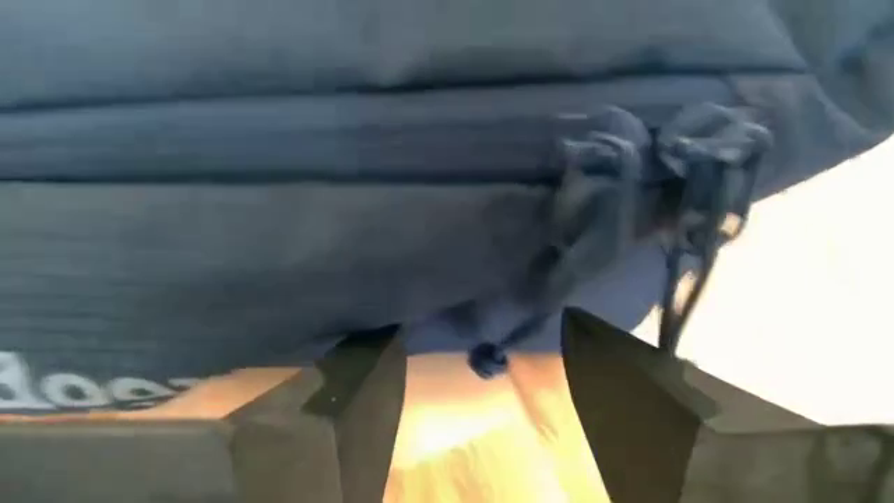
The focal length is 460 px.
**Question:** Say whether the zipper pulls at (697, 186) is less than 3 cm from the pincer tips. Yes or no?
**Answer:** No

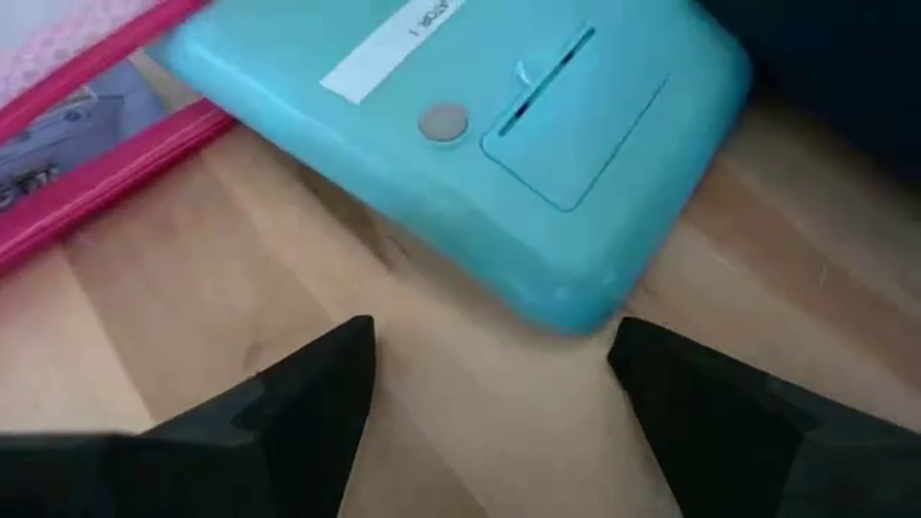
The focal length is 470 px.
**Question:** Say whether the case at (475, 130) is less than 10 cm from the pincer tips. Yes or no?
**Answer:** Yes

